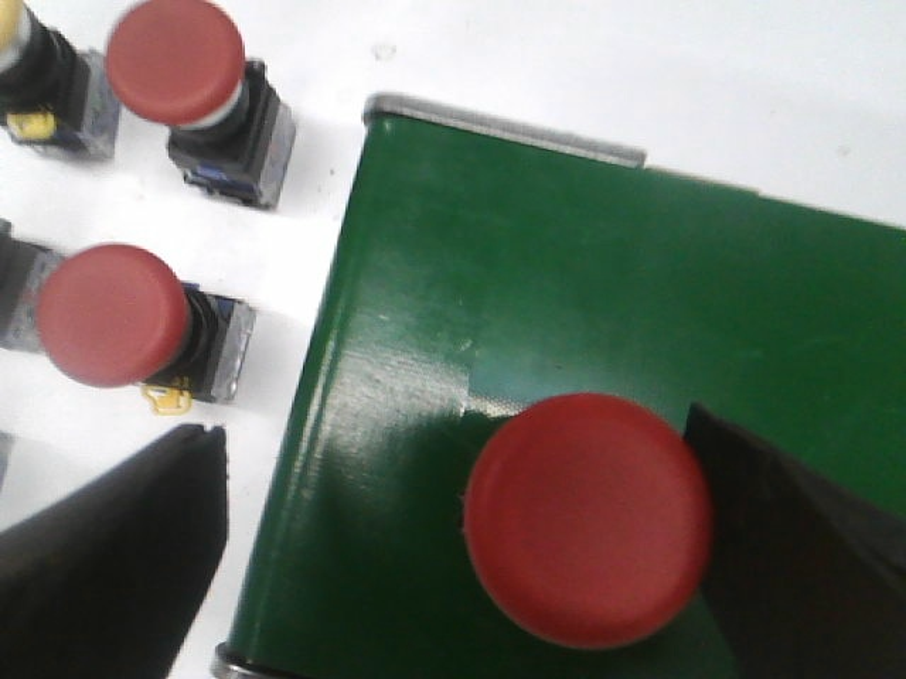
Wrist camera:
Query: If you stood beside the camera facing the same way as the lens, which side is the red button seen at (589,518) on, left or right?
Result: Right.
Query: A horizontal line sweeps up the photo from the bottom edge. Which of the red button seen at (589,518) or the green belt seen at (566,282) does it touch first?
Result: The red button.
